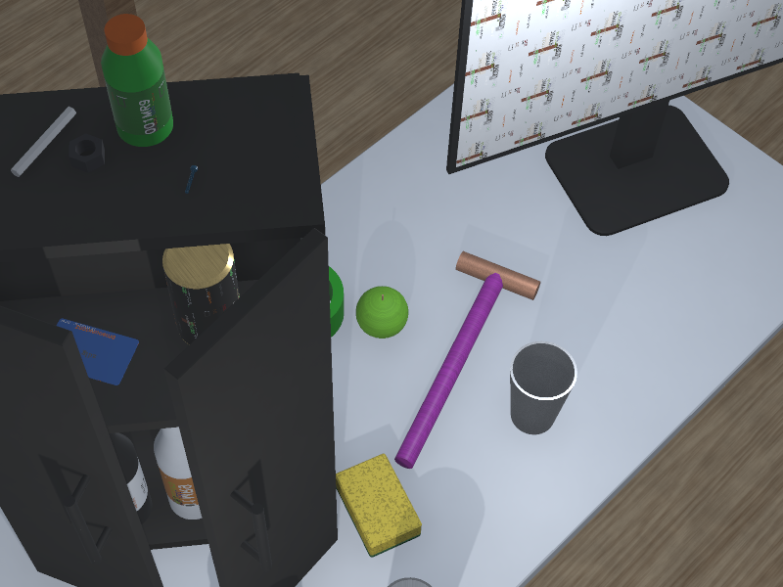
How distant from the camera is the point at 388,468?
1574 mm

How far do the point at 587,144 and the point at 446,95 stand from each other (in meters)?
0.22

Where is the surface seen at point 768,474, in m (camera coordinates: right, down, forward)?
(0.745, 0.358, 2.623)

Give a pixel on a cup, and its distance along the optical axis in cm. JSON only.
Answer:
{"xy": [539, 380], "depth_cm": 163.5}

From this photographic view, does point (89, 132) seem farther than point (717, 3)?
No

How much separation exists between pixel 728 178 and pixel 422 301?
1.554ft

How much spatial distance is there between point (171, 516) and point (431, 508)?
0.31 meters

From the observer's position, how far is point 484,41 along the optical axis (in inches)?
58.20

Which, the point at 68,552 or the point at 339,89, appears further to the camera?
the point at 339,89

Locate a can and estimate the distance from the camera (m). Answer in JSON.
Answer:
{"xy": [200, 286], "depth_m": 1.222}

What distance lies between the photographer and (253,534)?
129.9 cm

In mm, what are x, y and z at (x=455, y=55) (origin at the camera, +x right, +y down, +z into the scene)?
(154, -573, 3192)

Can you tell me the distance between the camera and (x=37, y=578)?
1.53 meters

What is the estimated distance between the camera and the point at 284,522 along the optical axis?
4.448 feet

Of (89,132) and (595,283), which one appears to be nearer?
(89,132)

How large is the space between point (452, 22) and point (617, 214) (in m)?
1.55

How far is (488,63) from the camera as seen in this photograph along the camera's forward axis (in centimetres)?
151.3

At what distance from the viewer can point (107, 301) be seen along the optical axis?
4.430ft

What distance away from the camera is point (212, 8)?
325.6cm
